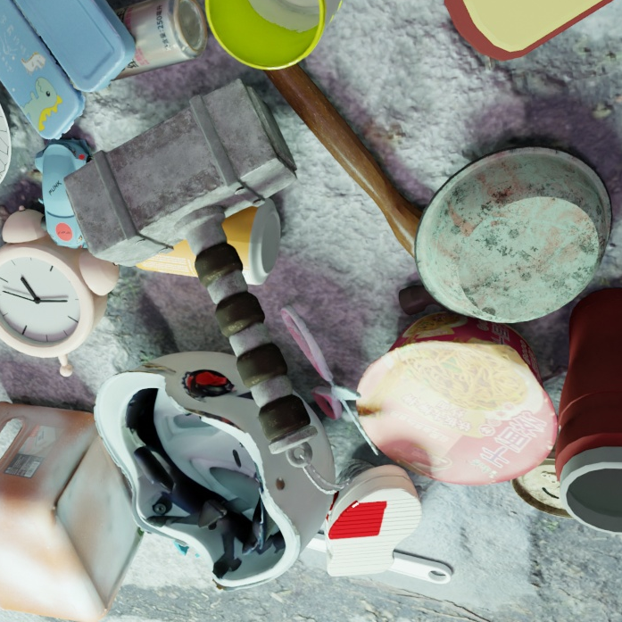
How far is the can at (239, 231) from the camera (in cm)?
75.3
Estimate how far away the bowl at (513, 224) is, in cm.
64.3
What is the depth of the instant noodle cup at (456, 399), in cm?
76.8
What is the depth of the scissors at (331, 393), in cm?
80.1
